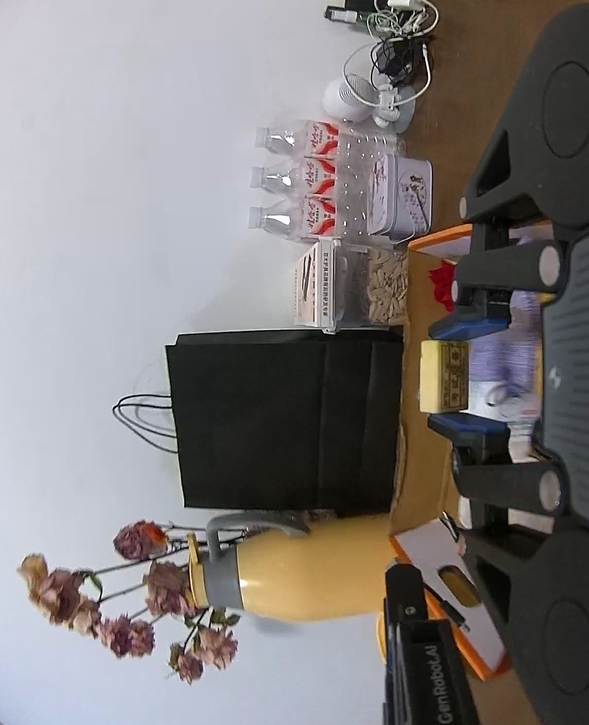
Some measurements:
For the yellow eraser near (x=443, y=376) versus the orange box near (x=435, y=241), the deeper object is the orange box.
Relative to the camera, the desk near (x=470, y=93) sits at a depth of 0.321 m.
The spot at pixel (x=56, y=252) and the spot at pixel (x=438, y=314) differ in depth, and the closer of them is the spot at pixel (x=438, y=314).
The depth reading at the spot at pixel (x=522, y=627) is 0.048 m.
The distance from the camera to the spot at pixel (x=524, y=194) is 0.057 m.
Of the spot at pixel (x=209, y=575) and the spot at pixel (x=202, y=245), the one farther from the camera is the spot at pixel (x=202, y=245).
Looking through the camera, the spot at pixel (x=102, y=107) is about 0.469 m away.
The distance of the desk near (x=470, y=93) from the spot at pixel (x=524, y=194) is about 0.410 m.
